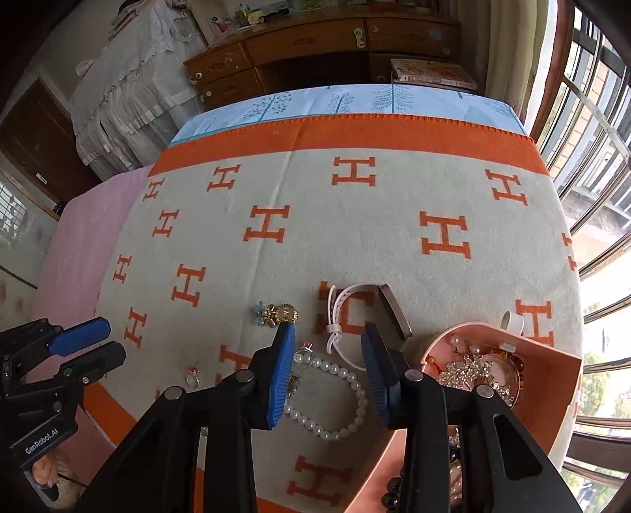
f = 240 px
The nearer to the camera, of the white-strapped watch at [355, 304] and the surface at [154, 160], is the white-strapped watch at [355, 304].
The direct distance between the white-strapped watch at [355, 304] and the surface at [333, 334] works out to 3.5 centimeters.
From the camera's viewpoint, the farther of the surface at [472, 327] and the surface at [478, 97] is the surface at [478, 97].
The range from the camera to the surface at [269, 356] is 9.3 centimeters.
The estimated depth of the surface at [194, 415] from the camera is 6.3 centimeters.
